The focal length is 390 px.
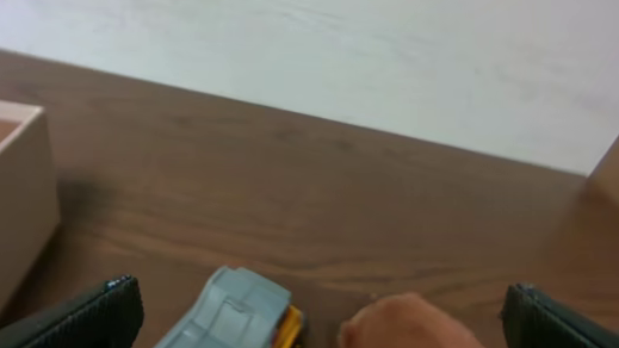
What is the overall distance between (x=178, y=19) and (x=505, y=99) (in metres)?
0.499

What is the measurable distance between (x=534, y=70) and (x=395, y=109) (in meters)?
0.213

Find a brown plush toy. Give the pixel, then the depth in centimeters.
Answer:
[419,343], 20.4 centimeters

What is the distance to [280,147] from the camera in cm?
50.7

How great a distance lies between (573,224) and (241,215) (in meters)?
0.442

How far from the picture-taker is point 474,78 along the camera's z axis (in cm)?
57.5

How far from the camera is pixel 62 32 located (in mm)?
551

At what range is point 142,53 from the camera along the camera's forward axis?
1.846 feet

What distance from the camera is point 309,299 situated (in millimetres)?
311

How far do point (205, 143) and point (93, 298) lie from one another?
0.403 meters

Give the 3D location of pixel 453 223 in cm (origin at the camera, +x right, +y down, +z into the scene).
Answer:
(16.9, 5.8, 44.8)

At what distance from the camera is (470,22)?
1.749ft

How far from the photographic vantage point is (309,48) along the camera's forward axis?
21.85 inches

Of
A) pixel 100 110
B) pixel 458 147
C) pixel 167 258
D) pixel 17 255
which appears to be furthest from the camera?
pixel 458 147

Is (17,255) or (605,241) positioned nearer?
(17,255)

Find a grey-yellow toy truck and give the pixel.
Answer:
[227, 328]

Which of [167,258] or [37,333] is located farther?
[167,258]

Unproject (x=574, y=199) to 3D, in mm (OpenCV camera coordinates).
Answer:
(403, 39, 574)

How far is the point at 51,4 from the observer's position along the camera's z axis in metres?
0.531
